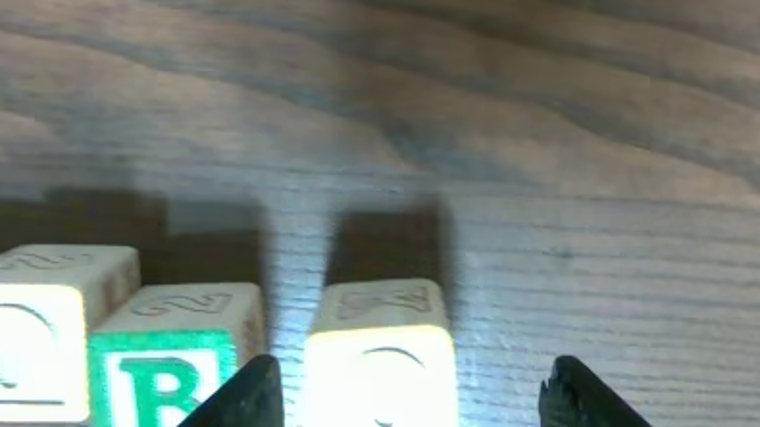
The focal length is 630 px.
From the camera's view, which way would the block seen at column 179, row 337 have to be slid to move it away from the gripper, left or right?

Left

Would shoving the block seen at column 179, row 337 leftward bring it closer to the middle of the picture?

No

